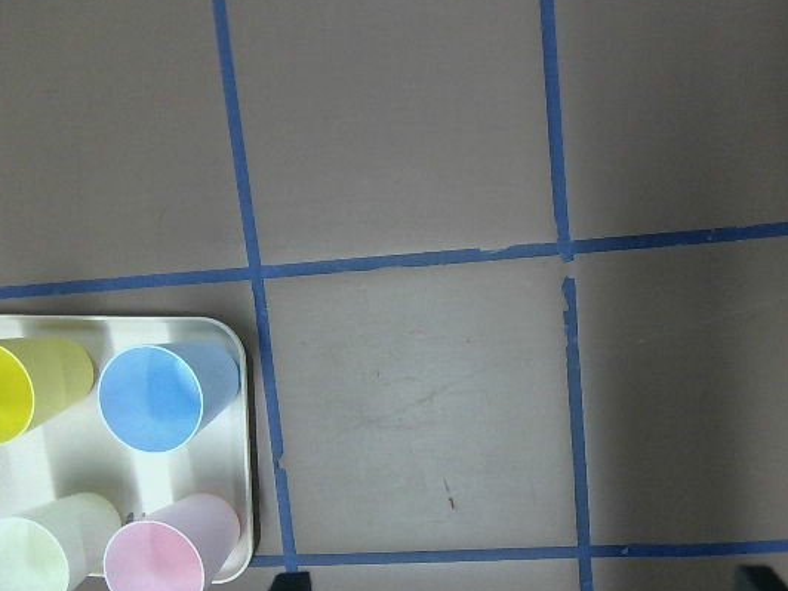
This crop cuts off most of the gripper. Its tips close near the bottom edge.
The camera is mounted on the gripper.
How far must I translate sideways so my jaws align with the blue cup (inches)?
9.8 to the left
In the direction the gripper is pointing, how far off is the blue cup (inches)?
14.3
